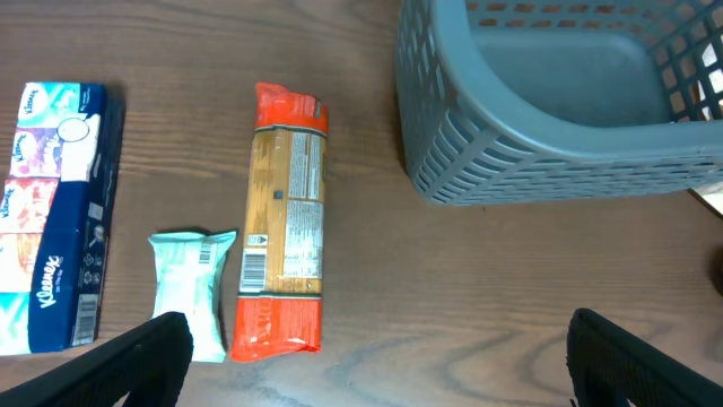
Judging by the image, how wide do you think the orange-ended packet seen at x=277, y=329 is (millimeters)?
79 millimeters.
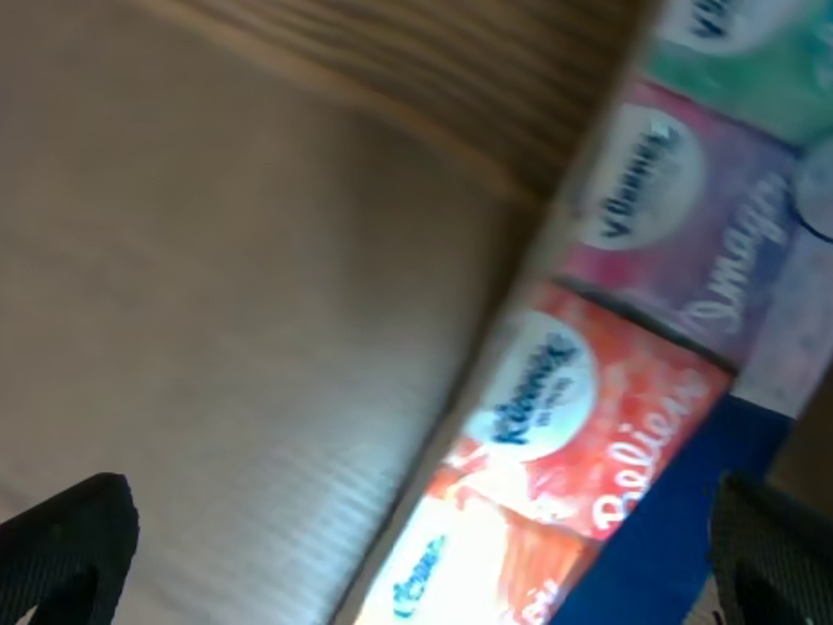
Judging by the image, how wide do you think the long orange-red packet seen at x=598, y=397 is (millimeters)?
46 millimeters.
